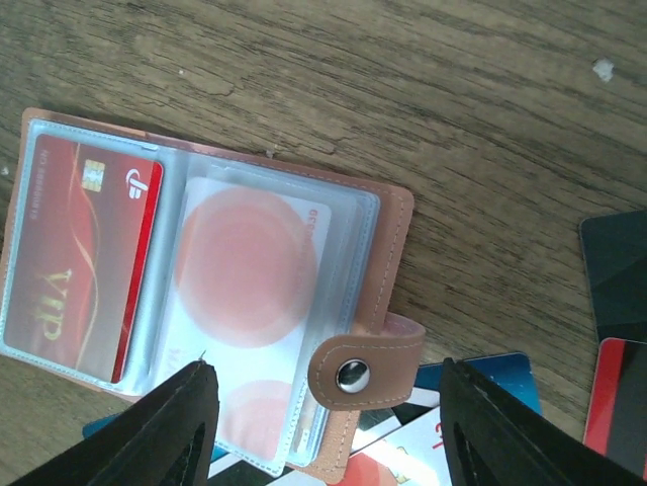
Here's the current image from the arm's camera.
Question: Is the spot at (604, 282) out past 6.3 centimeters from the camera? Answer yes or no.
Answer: Yes.

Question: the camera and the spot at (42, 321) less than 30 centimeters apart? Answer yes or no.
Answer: Yes.

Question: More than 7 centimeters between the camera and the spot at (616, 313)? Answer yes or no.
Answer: Yes.

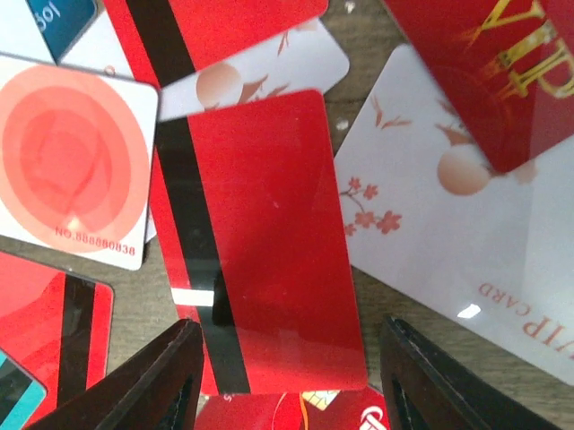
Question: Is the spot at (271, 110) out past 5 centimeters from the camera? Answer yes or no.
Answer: Yes.

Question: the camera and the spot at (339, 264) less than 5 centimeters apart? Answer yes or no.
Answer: No.

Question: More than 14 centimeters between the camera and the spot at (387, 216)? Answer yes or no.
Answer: No.

